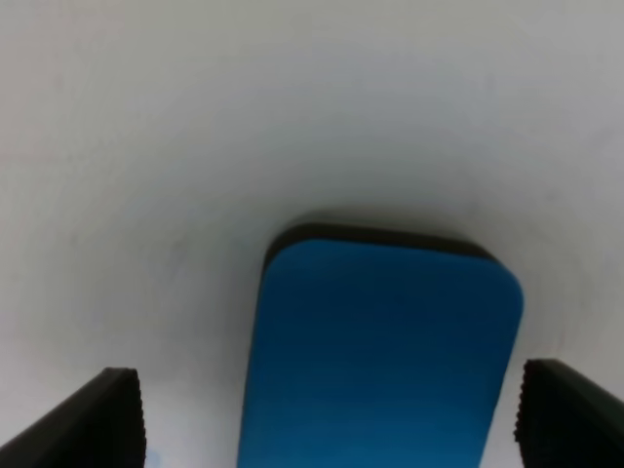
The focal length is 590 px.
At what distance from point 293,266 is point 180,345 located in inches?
1.67

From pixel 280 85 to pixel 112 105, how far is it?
3.8 cm

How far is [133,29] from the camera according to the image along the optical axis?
12.8cm

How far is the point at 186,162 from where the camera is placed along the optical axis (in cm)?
13.6

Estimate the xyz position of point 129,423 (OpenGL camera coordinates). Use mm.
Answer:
(-34, -35, -111)

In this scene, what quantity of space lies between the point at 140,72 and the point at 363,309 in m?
0.071

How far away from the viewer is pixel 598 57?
12.7 centimetres

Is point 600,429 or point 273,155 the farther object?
point 273,155

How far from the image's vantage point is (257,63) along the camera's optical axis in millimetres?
129

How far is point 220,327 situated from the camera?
0.144 m

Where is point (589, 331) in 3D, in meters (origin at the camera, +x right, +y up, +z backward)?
(0.066, -0.023, -0.143)

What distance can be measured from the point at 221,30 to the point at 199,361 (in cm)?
7.8

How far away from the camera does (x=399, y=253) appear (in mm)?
121

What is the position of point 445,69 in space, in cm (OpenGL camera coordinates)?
(2.9, 3.6, -13.0)

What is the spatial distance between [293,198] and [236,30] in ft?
0.126

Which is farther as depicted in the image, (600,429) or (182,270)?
(182,270)

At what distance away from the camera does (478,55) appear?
130 millimetres

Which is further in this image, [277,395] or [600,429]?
[277,395]

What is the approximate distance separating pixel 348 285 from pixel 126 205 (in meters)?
0.056

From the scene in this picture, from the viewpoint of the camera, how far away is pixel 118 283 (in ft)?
0.467

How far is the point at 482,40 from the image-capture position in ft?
0.423
